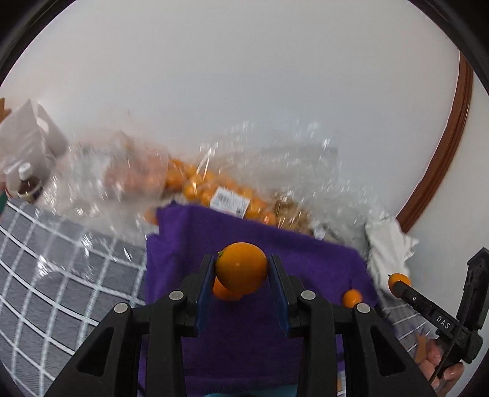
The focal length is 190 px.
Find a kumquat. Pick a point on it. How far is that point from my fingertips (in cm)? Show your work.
Where the fingertips would meet: at (240, 260), depth ≈ 13.1 cm
Kumquat: at (241, 267), depth ≈ 10.8 cm
Ahead = object depth − fingertip depth = 10.8 − 13.1 = -2.3 cm
Right of the fingertips ≈ 0.1 cm
Down from the fingertips ≈ -0.2 cm
Straight-line distance = √(ahead² + right² + down²) = √((-2.3)² + 0.1² + (-0.2)²) = 2.3 cm
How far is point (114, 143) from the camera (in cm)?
20.9
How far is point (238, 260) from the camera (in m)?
0.109
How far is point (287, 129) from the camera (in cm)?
32.9
